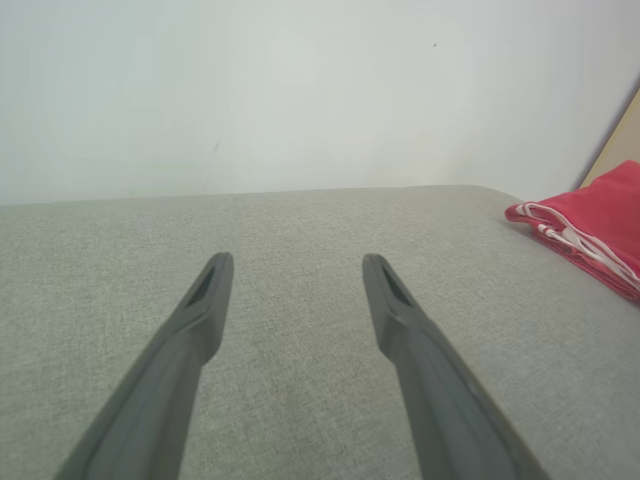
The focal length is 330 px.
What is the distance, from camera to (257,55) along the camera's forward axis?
1.522 ft

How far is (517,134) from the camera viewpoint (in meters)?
0.875

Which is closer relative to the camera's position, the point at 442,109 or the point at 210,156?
the point at 210,156

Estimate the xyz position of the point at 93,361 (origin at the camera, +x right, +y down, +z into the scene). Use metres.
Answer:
(-0.103, 0.055, 0.133)

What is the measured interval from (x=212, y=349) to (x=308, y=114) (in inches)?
20.79

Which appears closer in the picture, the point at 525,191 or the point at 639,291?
the point at 639,291

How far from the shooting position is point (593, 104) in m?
0.985

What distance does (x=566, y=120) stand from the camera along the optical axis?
95.5 cm

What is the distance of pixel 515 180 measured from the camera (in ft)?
3.228

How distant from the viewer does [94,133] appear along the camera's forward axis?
396mm

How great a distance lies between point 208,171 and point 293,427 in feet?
1.481

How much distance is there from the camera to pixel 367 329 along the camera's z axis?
0.195 metres

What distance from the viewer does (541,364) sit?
20.6 centimetres

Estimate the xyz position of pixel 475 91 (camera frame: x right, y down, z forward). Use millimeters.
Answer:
(331, -319, 729)

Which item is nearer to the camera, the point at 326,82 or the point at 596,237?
the point at 596,237

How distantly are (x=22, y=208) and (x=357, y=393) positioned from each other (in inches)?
12.03

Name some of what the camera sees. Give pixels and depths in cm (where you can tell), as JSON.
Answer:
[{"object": "white wall", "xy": [191, 99], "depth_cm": 44.4}, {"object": "garment", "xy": [625, 221]}]

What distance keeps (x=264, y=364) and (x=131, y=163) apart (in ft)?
1.346
